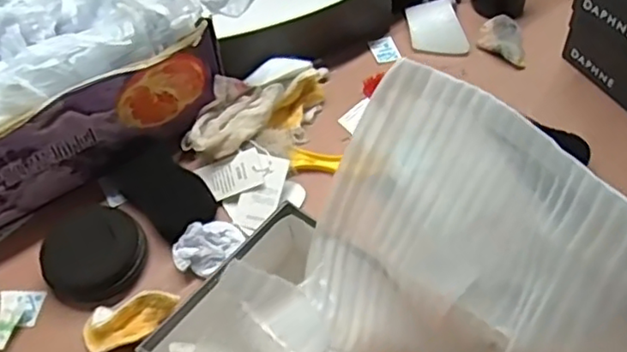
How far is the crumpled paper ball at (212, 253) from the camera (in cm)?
62.6
